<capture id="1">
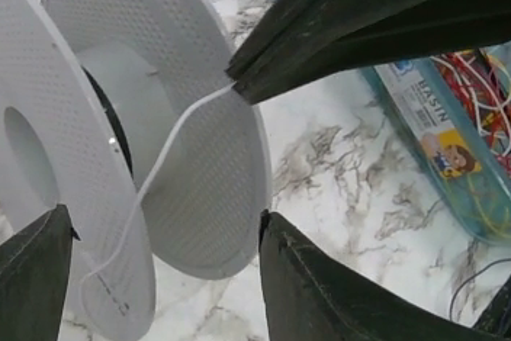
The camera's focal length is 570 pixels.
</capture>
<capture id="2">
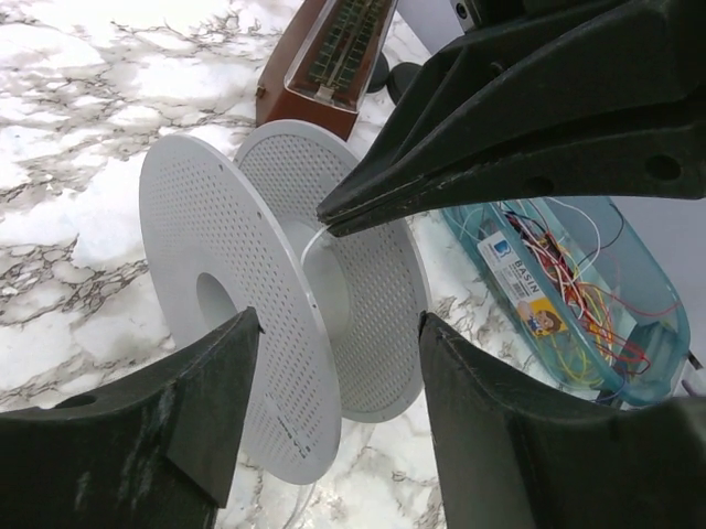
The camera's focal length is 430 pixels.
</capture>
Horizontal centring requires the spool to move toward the right.
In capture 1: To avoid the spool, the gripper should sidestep right.
